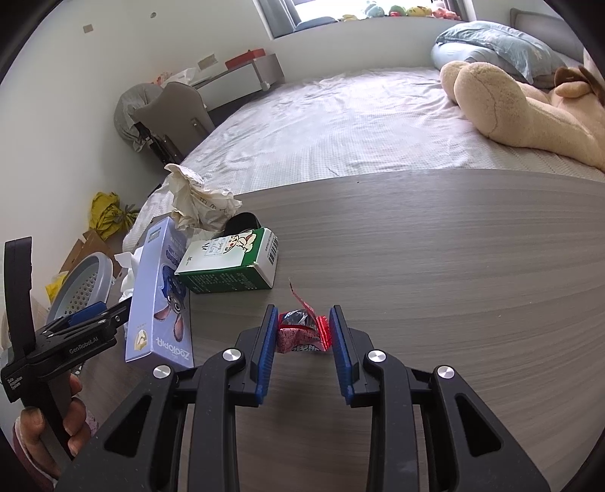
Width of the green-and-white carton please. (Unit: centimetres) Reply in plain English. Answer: Somewhere near 4 centimetres.
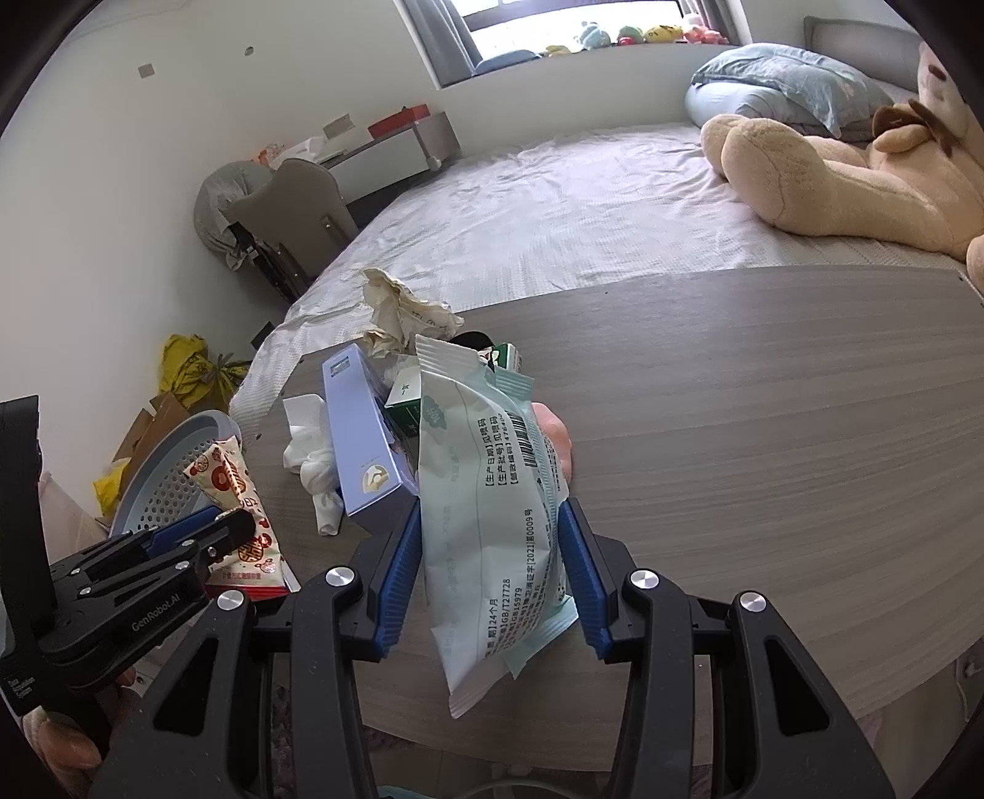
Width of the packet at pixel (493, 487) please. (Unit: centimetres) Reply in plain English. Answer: Somewhere near 4 centimetres.
